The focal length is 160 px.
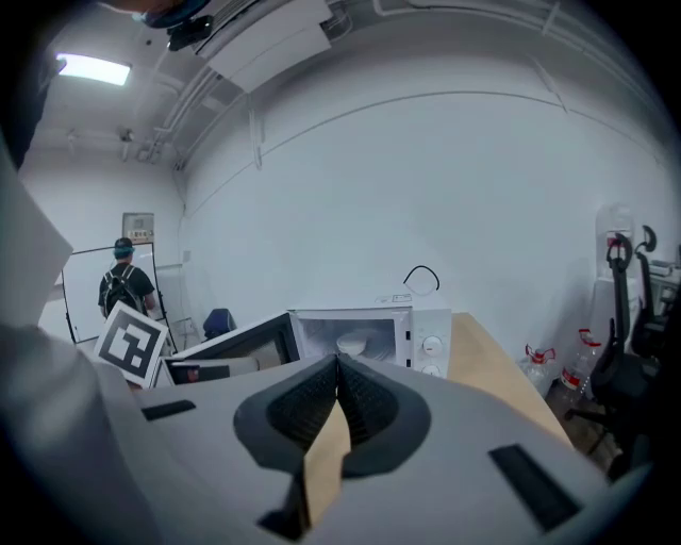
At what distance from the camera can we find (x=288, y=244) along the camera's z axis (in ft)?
3.436

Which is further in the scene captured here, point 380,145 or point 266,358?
point 380,145

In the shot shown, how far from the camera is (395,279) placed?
0.846 m

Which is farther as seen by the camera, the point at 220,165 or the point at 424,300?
the point at 220,165

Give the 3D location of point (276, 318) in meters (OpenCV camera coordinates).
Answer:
(-0.168, 0.119, 0.390)

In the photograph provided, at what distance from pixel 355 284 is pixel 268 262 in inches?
26.39

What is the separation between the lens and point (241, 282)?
49.98 inches

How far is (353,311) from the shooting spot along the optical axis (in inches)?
14.65

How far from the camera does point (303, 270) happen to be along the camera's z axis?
1.033 metres

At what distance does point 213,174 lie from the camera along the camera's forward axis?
1296 mm

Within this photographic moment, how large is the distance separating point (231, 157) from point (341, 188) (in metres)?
1.273

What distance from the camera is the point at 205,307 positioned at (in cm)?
157.1

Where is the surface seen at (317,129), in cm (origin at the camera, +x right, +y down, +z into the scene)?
(-15.9, -98.2, 87.5)

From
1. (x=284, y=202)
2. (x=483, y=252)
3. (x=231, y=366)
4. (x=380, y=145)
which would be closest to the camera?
(x=231, y=366)

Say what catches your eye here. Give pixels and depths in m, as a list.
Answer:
- bowl [351,344]: 0.475 m

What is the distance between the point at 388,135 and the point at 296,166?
0.626 m

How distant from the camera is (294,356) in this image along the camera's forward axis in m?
0.427

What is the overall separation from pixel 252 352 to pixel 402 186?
3.119ft
